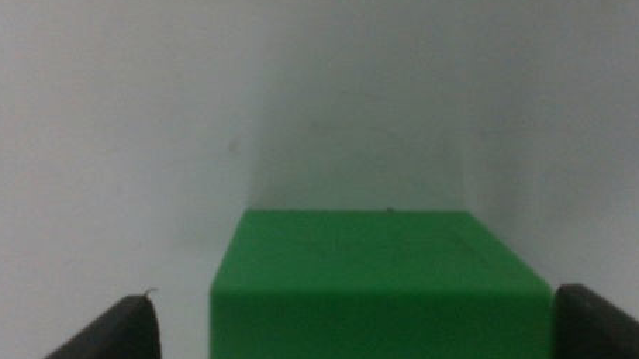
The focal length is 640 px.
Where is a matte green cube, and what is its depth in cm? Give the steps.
Pixel: (376, 318)
Endpoints: (210, 318), (549, 318)
Apparent span = 549 - 210 = 339 px
Real span ≈ 5.4 cm
Distance = focal length * real span / apparent span = 640 * 5.4 / 339 = 10.2 cm
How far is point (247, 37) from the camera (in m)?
0.138
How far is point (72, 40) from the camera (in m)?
0.136
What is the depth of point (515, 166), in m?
0.144
